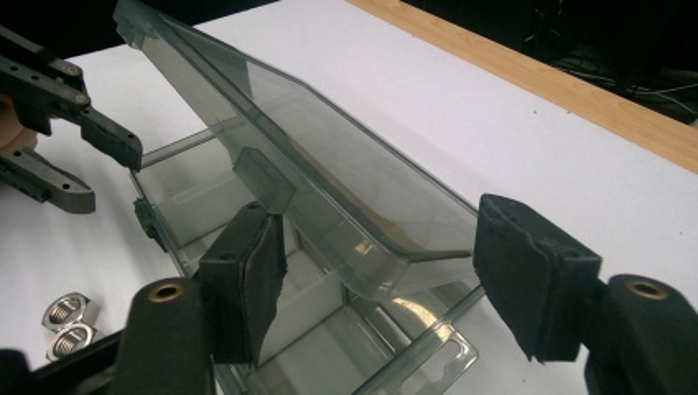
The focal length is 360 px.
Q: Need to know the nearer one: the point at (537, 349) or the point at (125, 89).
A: point at (537, 349)
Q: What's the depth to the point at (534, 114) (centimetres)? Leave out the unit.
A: 32.0
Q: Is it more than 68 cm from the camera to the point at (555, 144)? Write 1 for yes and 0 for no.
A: 0
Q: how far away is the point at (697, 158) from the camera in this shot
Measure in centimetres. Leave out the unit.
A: 30.8
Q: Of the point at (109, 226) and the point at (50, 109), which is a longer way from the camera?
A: point at (109, 226)
